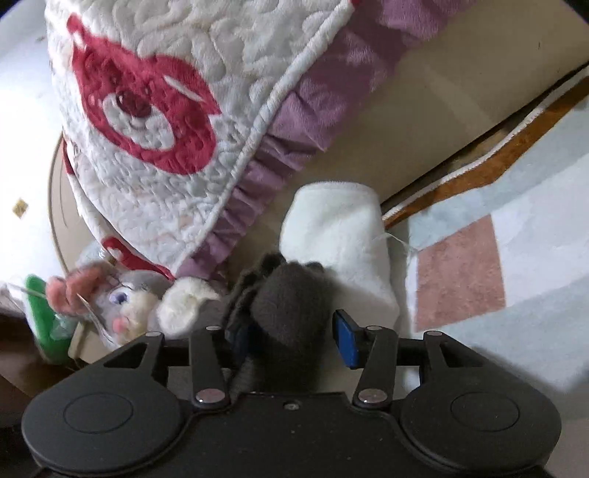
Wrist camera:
Q1. How far off is the point at (422, 331) from whoever took this picture? Report lengths in cm. Format: JSON
A1. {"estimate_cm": 15.8}

Q2. Measure how far the point at (422, 331) and the point at (110, 149) are from each other. Report lengths in cm. Format: JSON
A2. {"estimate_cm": 42.7}

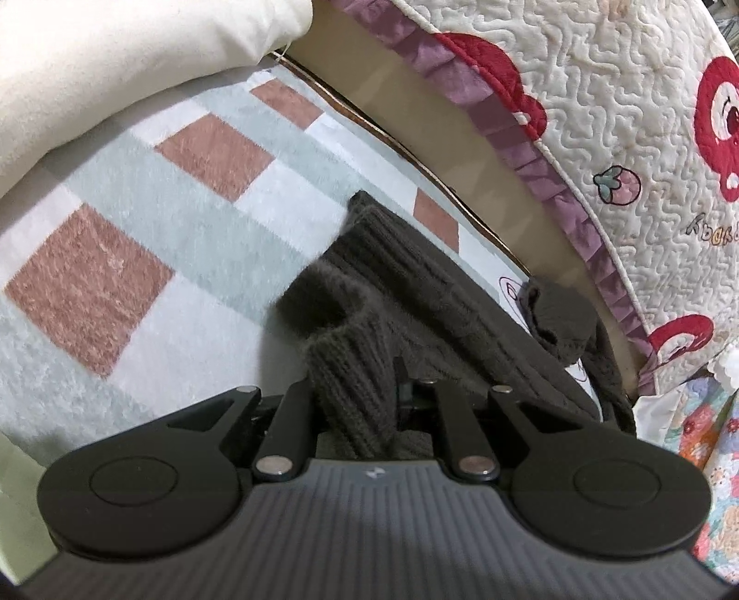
Q3. How far off is the point at (235, 145) from whoever took this picture? Report lengths in cm. Format: JSON
A3. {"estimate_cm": 22.4}

Q4. Measure how far the point at (235, 145) and the point at (535, 38) are from each other. Report lengths in cm. Format: JSON
A4. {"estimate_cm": 33.5}

